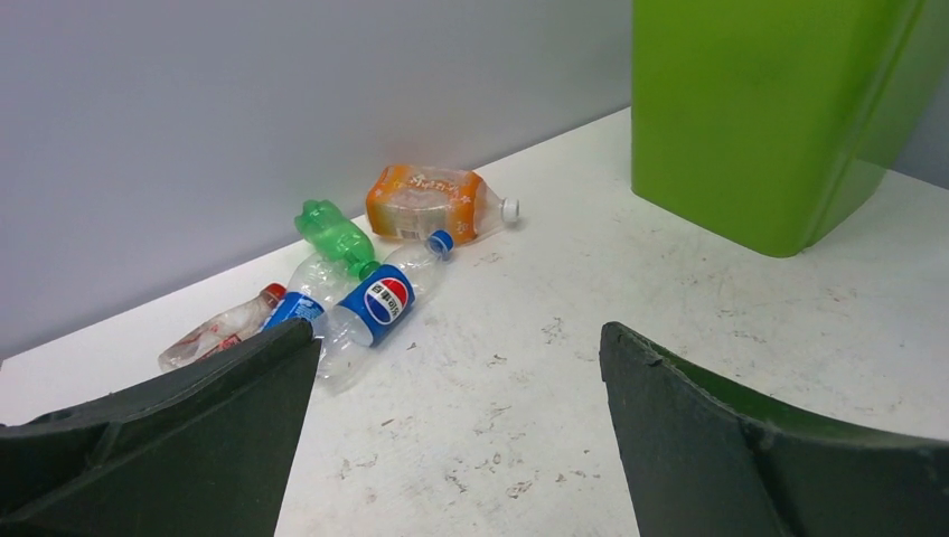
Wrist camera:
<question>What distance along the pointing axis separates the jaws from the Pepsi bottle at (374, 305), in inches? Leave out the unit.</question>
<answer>8</answer>
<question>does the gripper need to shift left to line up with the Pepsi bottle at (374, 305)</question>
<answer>yes</answer>
